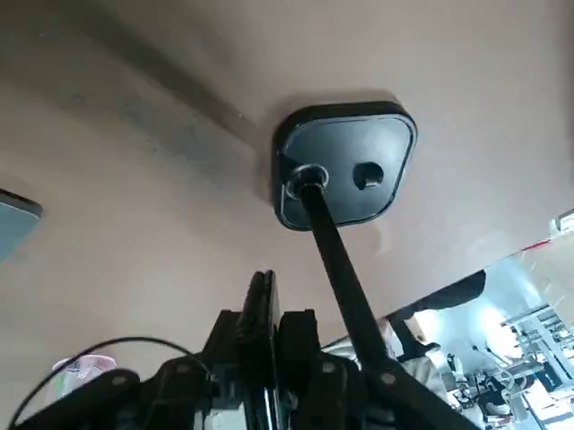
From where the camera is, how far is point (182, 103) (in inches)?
9.38

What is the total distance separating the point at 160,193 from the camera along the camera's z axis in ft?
0.969

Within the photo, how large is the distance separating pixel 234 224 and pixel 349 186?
0.389 ft

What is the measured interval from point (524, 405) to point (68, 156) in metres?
5.920

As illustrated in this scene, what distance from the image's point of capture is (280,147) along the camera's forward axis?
0.887 ft

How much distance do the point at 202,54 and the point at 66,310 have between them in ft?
1.106

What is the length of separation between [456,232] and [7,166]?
1.571 feet

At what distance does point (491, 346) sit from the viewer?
4.665m

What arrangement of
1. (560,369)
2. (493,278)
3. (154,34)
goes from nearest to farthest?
1. (154,34)
2. (493,278)
3. (560,369)

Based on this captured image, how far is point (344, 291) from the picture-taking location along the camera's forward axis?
0.221 m

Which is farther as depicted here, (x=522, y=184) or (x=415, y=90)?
(x=522, y=184)

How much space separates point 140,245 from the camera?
0.338m

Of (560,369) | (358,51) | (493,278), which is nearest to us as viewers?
(358,51)

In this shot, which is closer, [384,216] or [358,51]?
[358,51]

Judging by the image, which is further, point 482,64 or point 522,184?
point 522,184

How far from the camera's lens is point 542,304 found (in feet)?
12.557

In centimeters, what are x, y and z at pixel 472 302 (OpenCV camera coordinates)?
(175.4, 80.6, 331.5)

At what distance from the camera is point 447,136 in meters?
0.322

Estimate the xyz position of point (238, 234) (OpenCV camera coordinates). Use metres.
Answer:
(-0.053, 0.016, 0.359)

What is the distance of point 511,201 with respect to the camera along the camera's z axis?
434 mm

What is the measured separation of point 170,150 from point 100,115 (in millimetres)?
52

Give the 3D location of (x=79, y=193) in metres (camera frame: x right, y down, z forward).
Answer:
(-0.168, -0.020, 0.275)

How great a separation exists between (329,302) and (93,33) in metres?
0.449
